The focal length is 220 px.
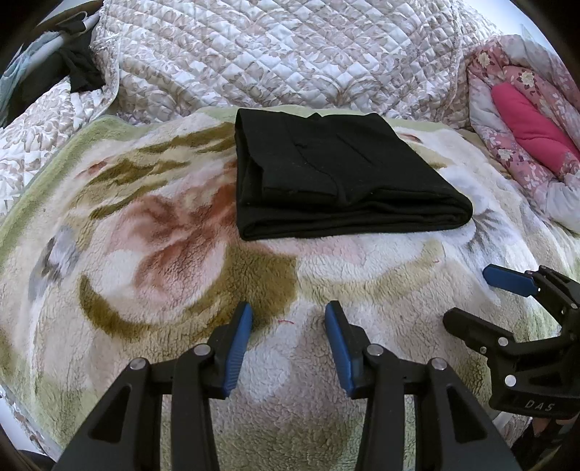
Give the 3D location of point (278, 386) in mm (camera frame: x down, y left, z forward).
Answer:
(69, 4, 96)

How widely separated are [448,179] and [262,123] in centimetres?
23.7

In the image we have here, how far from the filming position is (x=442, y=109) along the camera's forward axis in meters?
0.372

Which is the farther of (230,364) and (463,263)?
(463,263)

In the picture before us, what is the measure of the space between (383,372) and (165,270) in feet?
0.493

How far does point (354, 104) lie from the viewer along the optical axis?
1.219ft

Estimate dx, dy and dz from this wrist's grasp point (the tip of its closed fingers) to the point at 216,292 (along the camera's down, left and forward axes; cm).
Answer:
(-0.7, 4.3, 0.1)

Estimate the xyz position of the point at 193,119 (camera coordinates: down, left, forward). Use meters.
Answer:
(-0.187, 0.135, 0.261)

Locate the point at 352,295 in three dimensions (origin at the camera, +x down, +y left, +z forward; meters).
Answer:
(0.028, -0.040, 0.128)

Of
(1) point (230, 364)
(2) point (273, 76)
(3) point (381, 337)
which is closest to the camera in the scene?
(1) point (230, 364)

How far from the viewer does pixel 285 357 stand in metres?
0.105

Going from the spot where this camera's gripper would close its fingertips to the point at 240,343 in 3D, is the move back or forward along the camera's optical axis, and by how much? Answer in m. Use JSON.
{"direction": "back", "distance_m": 0.040}

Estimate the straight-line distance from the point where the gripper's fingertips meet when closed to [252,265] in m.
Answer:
0.034

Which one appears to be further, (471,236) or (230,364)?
(471,236)

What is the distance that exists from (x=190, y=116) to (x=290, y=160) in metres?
0.225

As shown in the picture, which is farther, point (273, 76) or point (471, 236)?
point (273, 76)

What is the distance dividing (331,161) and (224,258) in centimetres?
11.7

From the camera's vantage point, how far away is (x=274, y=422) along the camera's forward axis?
0.084 m

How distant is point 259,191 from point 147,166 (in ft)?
0.540

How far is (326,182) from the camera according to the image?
139 millimetres

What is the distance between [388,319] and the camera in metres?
0.118

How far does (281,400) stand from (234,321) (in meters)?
0.047

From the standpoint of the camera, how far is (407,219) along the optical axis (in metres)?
0.155

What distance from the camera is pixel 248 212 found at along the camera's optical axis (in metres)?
0.141

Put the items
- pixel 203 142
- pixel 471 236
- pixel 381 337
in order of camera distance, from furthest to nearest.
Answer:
1. pixel 203 142
2. pixel 471 236
3. pixel 381 337

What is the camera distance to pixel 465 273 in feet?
0.445

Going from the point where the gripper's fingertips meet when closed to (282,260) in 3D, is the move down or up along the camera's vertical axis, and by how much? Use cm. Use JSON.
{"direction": "up", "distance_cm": 2.7}
